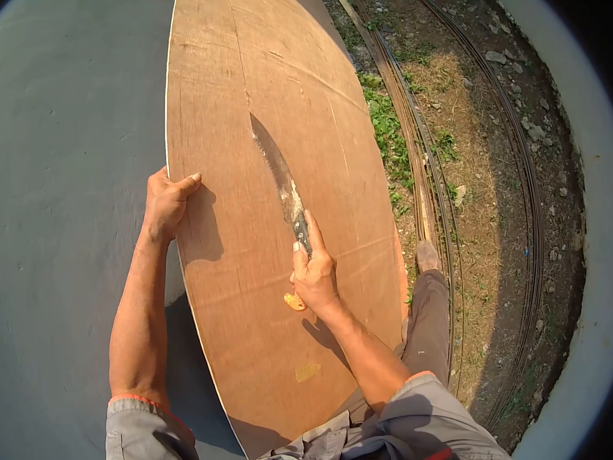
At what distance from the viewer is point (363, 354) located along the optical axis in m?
0.337

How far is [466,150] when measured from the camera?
91.4cm

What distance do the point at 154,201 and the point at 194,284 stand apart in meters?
0.146

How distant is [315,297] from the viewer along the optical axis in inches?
14.15

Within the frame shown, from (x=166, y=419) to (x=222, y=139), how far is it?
0.467 metres

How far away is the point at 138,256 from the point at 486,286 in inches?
52.85

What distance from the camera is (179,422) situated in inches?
7.94

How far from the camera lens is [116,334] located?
21.1 cm

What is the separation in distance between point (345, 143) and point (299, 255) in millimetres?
575

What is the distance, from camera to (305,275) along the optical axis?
366 mm

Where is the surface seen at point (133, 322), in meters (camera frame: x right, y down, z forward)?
(-0.217, 0.117, 0.225)

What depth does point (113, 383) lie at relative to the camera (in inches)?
6.96

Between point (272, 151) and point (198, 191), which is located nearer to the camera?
point (198, 191)

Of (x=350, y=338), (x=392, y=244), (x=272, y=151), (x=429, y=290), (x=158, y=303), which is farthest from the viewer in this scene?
(x=392, y=244)

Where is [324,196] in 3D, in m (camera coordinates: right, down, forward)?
(0.051, -0.094, 0.659)

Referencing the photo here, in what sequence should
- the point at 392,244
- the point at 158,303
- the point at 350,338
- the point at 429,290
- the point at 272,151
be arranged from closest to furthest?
the point at 158,303, the point at 350,338, the point at 272,151, the point at 429,290, the point at 392,244

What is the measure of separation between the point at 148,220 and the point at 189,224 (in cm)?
7.4

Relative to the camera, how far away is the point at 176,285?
0.373m

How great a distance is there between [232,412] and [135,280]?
317mm

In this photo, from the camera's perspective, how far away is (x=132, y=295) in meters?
0.239

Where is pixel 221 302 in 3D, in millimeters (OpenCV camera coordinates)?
(-144, 123, 373)

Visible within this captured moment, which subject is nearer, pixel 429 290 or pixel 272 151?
pixel 272 151

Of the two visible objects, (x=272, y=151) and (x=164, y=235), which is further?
(x=272, y=151)
